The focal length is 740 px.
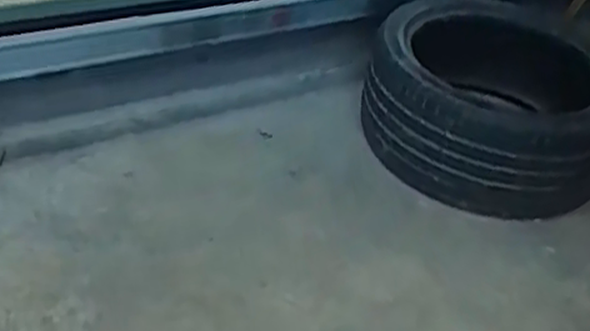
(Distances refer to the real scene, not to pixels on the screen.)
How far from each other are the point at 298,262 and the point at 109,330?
35.3cm

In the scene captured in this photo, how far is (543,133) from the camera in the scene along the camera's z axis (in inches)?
62.99

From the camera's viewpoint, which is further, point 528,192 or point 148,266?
point 528,192

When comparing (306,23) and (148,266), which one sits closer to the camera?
(148,266)

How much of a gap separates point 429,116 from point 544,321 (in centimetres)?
48.7

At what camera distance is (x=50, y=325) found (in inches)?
49.24

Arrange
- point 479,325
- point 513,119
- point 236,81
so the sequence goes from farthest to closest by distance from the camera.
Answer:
point 236,81 → point 513,119 → point 479,325

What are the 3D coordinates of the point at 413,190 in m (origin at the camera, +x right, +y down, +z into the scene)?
(0.259, 0.055, 1.613)

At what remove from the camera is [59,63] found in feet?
5.039

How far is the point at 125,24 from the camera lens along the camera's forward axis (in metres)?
1.605

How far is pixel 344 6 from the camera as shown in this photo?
1848mm

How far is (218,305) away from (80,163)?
495mm

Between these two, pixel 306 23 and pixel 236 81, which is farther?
pixel 236 81

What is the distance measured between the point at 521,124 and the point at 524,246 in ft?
1.040

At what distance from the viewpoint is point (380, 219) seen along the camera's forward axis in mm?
1632

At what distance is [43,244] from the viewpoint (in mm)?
1462

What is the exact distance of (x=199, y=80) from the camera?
74.19 inches

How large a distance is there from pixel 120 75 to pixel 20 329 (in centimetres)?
67.3

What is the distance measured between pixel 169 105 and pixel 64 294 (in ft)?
2.444

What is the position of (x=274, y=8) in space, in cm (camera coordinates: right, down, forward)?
(-4.7, -35.6, 166.7)

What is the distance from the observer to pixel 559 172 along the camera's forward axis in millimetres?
1587

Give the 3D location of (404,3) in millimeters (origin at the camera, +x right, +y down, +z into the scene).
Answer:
(292, -433, 1955)

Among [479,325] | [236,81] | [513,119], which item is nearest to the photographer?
[479,325]
